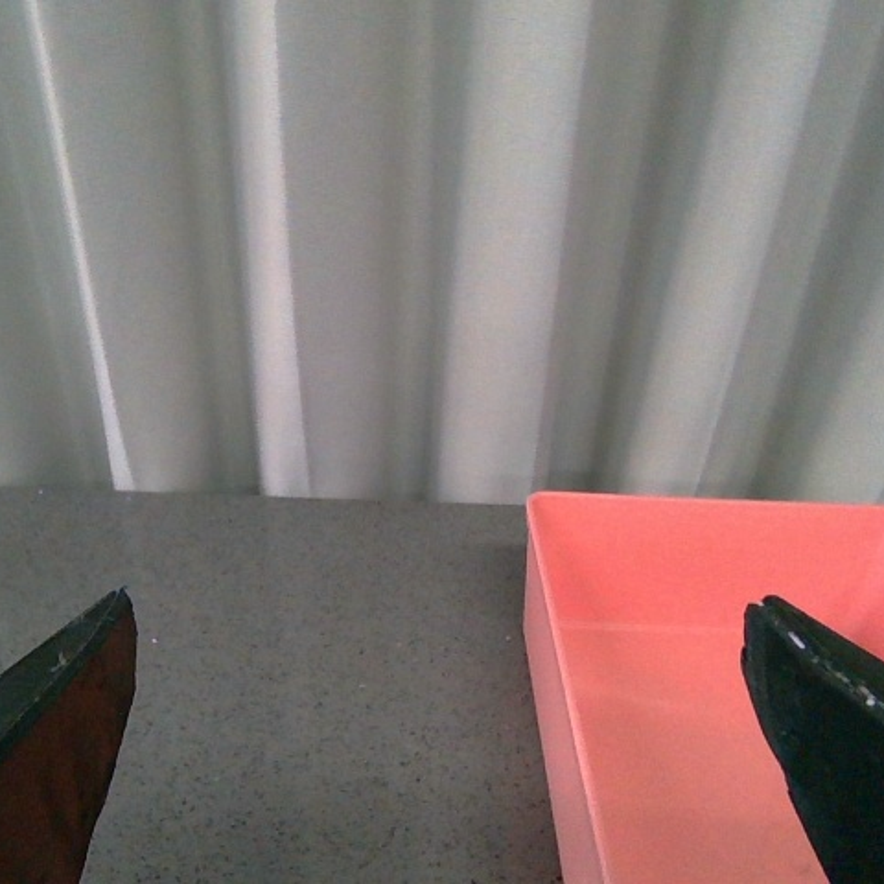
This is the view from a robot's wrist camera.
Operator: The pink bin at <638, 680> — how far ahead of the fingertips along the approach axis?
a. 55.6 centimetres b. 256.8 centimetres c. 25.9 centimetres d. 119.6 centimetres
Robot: c
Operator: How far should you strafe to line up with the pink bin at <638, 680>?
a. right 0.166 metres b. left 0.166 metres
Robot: a
